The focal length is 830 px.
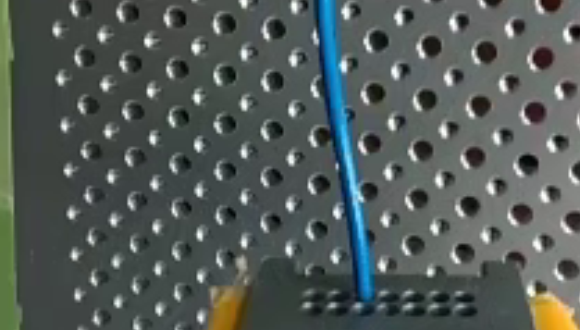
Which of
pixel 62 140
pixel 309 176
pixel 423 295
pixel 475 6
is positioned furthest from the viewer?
pixel 62 140

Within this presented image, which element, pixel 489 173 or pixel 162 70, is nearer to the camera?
pixel 489 173

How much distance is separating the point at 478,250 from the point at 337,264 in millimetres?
59

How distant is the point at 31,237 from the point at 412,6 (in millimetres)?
203

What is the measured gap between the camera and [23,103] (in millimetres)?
368

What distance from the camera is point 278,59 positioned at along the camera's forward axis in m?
0.323

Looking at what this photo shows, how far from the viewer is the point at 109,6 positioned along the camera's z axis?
0.340 m

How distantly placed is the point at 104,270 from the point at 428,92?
0.555ft

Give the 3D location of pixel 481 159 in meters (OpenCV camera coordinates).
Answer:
(0.072, -0.002, 0.311)

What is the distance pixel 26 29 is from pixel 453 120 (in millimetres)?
178

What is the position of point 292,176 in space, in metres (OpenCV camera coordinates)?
(0.001, 0.004, 0.336)

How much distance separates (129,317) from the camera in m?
0.385

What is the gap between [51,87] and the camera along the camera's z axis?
0.360 metres

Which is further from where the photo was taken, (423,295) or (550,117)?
(550,117)

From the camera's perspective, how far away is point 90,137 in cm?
36.2

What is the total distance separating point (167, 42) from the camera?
0.336m

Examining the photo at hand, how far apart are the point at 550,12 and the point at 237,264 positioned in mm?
164

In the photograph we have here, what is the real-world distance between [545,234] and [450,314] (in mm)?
209

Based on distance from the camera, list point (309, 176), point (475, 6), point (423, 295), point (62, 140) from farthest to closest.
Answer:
point (62, 140), point (309, 176), point (475, 6), point (423, 295)

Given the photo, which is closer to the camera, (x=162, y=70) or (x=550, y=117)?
(x=550, y=117)

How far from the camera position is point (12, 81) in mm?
366

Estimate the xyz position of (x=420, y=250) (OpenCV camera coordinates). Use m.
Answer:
(0.052, 0.034, 0.328)

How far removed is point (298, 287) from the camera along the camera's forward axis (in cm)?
12.2
